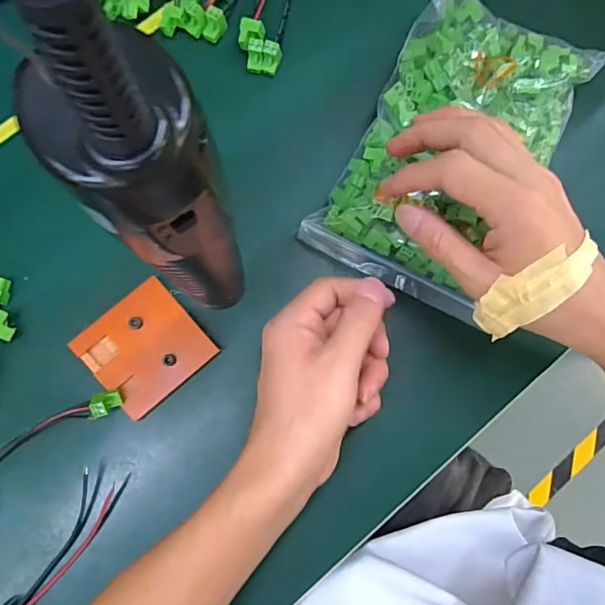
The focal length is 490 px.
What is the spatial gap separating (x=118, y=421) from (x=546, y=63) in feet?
1.332

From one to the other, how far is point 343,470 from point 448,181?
0.229m

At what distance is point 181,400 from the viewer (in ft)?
1.137

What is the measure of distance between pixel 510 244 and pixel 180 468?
26.2 centimetres

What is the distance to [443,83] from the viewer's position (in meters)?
0.356

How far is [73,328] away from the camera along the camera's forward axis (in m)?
0.369

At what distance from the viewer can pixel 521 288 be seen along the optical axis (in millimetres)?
255

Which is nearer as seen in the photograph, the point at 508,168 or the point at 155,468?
the point at 508,168

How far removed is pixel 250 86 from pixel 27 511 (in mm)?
345

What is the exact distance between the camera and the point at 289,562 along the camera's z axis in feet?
1.129

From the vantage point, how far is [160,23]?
1.280 ft

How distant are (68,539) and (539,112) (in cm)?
45.5

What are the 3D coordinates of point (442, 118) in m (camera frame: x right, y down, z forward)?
(0.083, -0.106, 0.291)

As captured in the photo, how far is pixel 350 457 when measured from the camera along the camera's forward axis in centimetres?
37.4

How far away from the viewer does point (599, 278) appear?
0.256 metres

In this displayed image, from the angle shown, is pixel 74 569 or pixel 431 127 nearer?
pixel 431 127

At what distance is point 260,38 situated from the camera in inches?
15.08

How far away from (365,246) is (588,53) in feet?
0.740

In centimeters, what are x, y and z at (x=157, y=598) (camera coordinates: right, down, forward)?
(-7.9, 16.2, 25.7)

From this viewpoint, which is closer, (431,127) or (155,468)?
(431,127)

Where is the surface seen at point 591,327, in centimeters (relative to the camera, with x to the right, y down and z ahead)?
(16.2, 1.5, 26.1)
